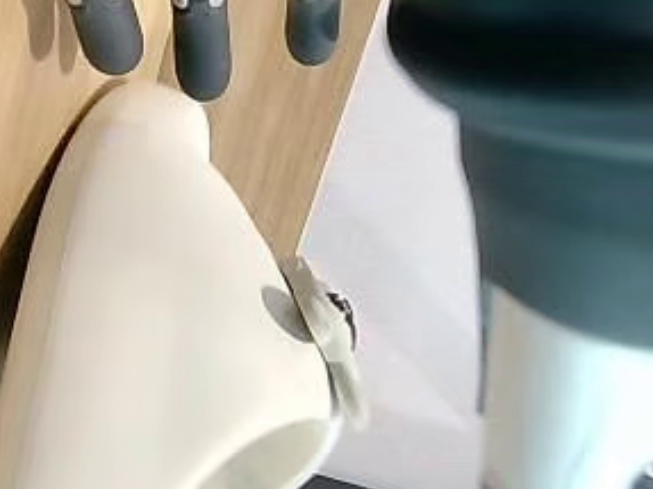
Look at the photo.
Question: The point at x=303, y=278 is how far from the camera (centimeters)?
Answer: about 16.4 cm

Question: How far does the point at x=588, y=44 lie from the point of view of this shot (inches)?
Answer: about 1.8 in

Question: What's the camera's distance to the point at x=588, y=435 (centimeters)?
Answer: about 5.2 cm

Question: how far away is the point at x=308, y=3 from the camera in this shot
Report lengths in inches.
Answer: about 6.4 in

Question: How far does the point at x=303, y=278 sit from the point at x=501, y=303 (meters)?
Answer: about 0.099 m

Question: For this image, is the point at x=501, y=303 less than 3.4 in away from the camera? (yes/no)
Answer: yes

